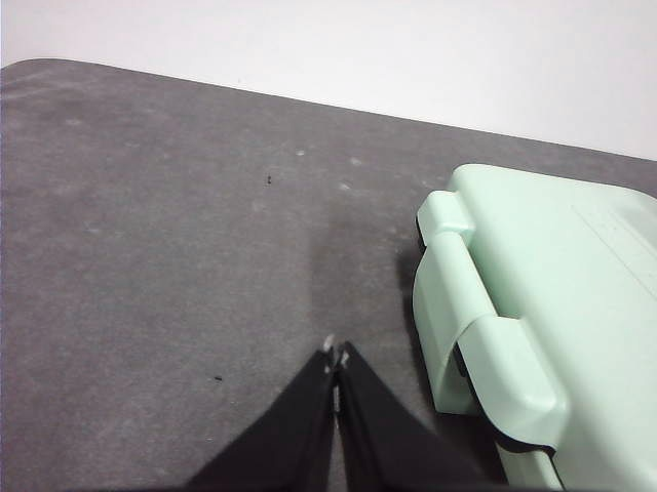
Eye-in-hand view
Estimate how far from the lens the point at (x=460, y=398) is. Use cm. Close to 24.1 cm.
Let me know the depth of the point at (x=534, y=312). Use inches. 8.2 in from the camera.
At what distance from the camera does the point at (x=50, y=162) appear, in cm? I'd estimate 40.2 cm.
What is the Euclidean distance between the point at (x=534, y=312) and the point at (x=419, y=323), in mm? About 86 mm.
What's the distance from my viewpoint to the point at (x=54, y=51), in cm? It's 62.9 cm away.
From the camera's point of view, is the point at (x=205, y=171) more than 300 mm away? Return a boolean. true
